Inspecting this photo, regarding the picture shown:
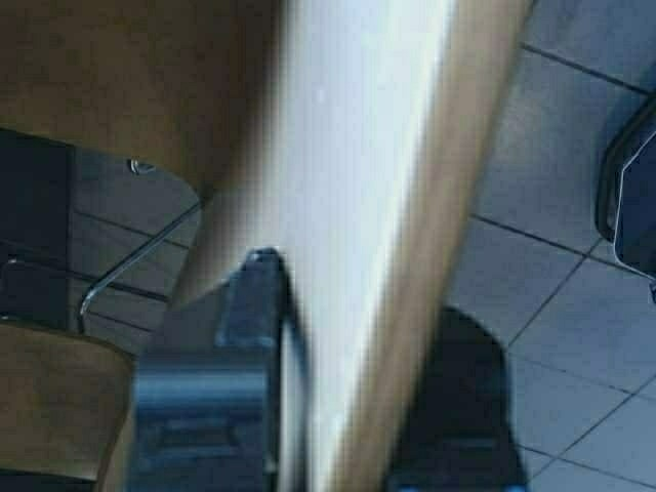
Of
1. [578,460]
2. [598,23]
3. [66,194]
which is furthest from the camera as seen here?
[578,460]

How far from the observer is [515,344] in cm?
124.0

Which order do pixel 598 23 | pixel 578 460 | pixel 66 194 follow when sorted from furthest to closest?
pixel 578 460 > pixel 66 194 > pixel 598 23

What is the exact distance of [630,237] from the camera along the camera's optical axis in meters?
1.044

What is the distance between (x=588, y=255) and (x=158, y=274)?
2.477ft

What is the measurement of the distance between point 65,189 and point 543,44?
0.777m

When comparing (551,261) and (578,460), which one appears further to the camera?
(578,460)

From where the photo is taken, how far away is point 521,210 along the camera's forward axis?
102.9cm

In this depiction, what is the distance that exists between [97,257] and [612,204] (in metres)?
0.881

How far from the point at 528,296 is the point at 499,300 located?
5.0 centimetres

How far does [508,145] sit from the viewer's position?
0.952m

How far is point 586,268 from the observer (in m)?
1.104

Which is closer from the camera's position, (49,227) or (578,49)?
(578,49)

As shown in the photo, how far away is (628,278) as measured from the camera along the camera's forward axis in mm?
1116

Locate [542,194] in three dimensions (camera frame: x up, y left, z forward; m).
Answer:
(0.051, -0.282, 1.005)

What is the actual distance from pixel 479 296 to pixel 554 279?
13.1 cm

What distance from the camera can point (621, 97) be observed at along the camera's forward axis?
0.895m

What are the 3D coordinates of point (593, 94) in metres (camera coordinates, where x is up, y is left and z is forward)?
(0.181, -0.320, 0.891)

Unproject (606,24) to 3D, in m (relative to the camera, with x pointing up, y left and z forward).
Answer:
(0.257, -0.313, 0.826)

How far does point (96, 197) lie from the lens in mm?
1083

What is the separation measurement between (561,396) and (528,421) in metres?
0.103

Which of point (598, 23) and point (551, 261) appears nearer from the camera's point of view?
point (598, 23)

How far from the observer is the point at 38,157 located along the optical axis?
3.420 feet
